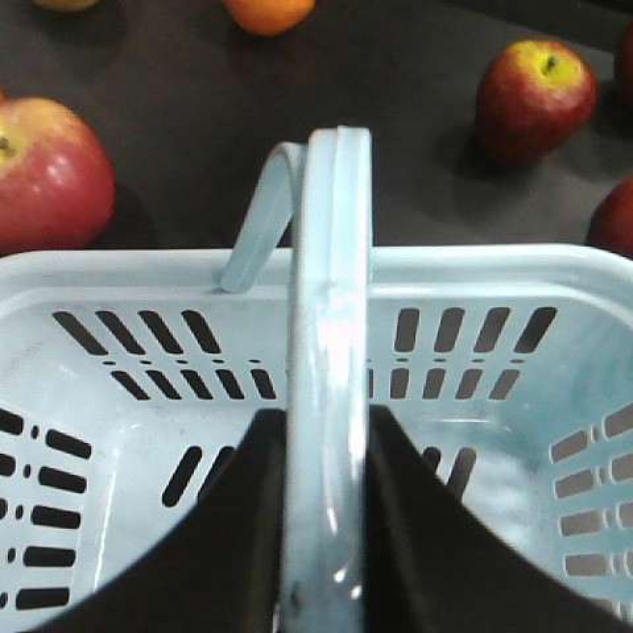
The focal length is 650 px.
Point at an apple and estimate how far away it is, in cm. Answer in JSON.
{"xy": [536, 99], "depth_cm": 40.6}
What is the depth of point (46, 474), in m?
0.299
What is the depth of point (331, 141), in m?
0.130
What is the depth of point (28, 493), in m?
0.281
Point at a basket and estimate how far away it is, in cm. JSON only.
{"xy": [90, 385], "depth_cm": 30.8}
